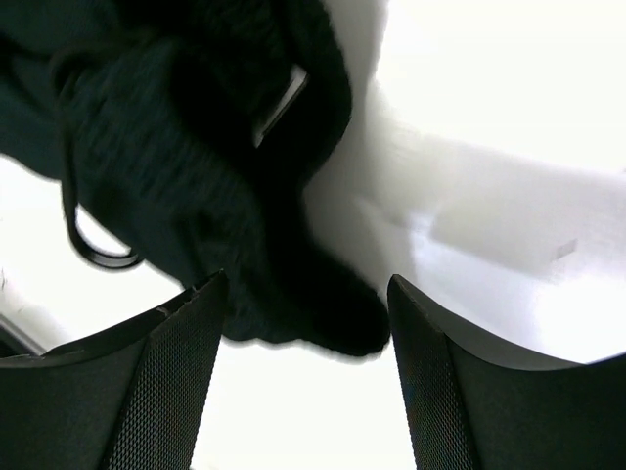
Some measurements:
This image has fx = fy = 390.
Question: Which way must you shift to be aligned with the thin drawstring: left or right?
Answer: left

Question: Which way must you shift to be aligned with the fabric at pixel column 161, row 115: left or right?
Answer: left

Question: I need the approach-axis distance from the fingertips to the fabric at pixel column 161, row 115.
Answer: about 40mm

Question: From the fingertips, how far forward (along the gripper axis) is the thin drawstring?
Answer: about 71mm

